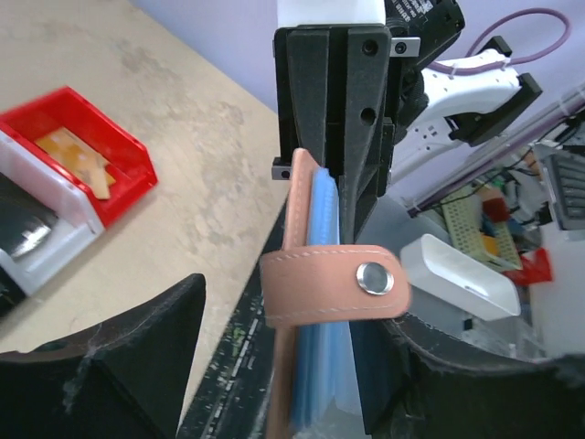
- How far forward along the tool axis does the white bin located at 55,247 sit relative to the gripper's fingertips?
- Approximately 7.6 in.
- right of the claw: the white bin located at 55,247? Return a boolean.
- False
